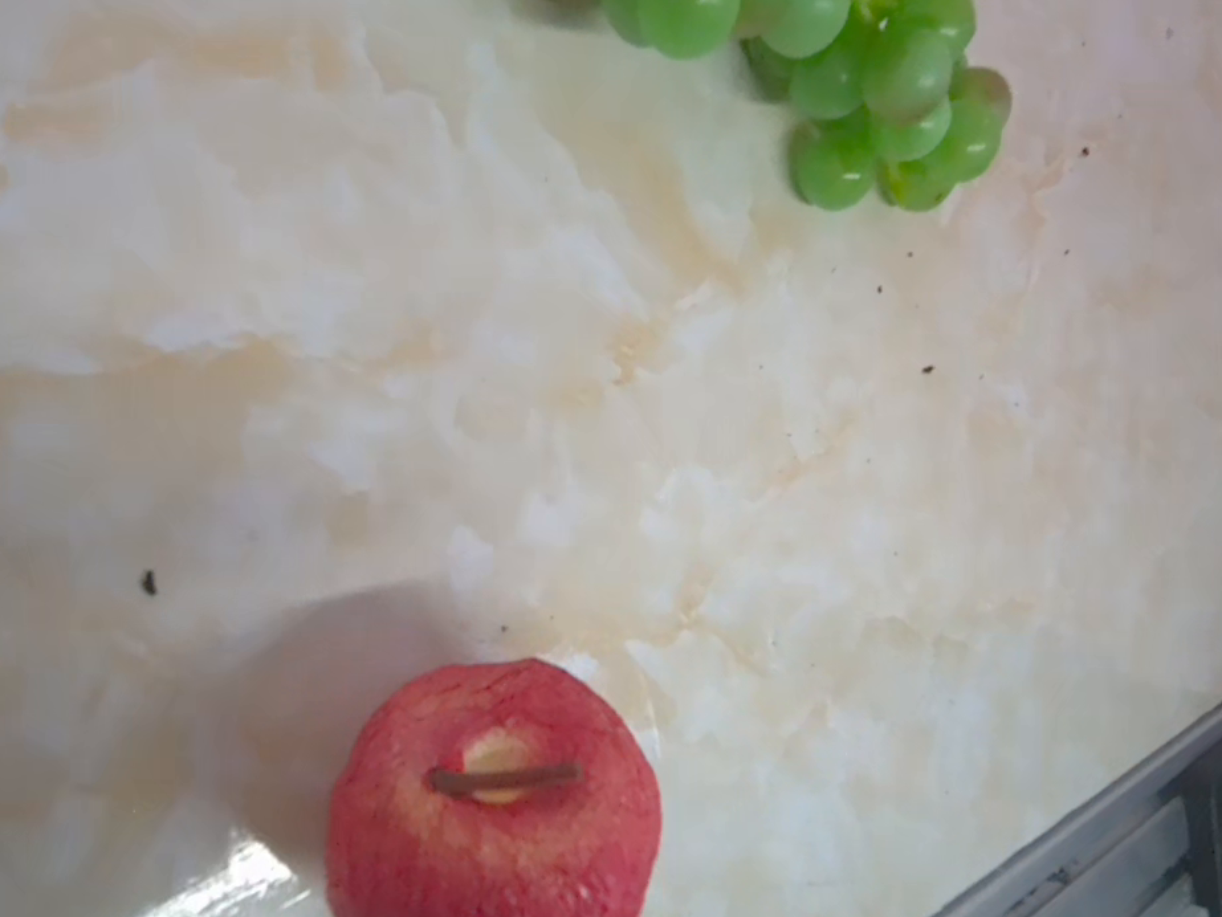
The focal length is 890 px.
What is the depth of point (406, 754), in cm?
13.3
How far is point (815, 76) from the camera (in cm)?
20.4
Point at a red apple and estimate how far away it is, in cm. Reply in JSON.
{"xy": [493, 799], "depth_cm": 12.9}
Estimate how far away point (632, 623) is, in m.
0.199
